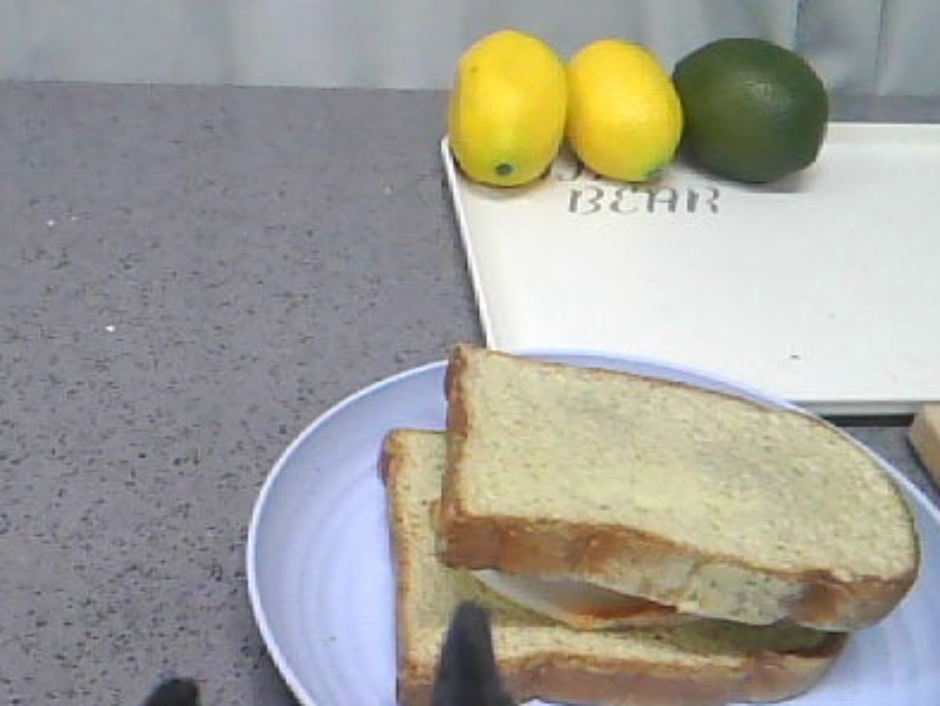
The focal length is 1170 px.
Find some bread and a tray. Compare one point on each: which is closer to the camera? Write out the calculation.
Bread: at (697, 499), depth: about 34.5 cm
Tray: at (876, 280), depth: about 55.4 cm
Depths: 34.5 < 55.4
Closer: bread
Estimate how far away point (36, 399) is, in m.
0.470
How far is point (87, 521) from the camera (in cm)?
41.5
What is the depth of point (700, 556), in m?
0.322
